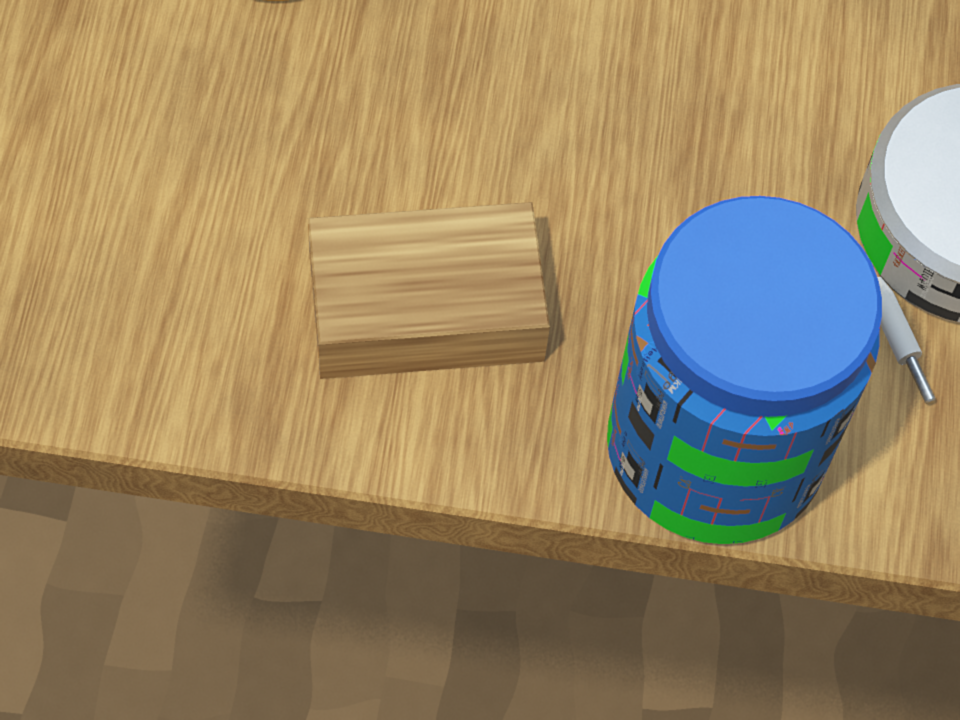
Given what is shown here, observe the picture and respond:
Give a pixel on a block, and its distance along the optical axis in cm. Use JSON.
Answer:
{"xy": [427, 290], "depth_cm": 76.1}

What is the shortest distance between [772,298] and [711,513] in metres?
0.09

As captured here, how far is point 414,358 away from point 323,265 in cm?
4.5

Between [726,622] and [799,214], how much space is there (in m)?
1.07

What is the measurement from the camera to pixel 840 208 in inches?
32.10

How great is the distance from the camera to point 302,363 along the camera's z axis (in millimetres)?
777

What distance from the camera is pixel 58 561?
5.633 ft

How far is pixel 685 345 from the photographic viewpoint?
0.66 meters

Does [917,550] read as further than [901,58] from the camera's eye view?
No

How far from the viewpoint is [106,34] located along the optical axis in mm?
835

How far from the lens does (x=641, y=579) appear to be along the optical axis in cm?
173.3

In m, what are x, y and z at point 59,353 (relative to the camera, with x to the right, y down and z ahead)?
(-0.146, -0.002, 0.775)

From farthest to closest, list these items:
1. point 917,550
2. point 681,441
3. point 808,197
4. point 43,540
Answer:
point 43,540 > point 808,197 > point 917,550 > point 681,441

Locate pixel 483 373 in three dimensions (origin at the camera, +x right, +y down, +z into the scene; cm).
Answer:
(0.1, 0.5, 77.9)

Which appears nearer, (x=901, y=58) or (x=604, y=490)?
(x=604, y=490)

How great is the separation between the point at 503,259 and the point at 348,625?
972mm

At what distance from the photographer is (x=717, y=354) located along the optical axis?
65.9 cm

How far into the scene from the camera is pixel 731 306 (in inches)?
26.23
